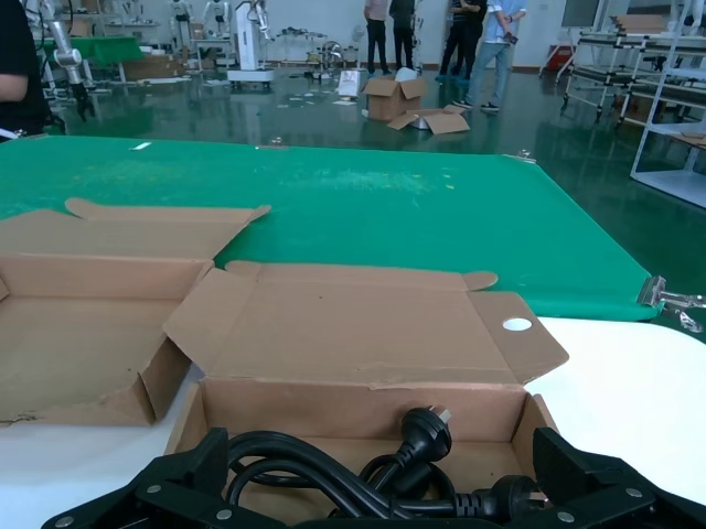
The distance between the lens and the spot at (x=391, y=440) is 0.33 m.
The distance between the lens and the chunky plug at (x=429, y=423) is 0.29 m.
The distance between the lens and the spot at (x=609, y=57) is 4.51 m.
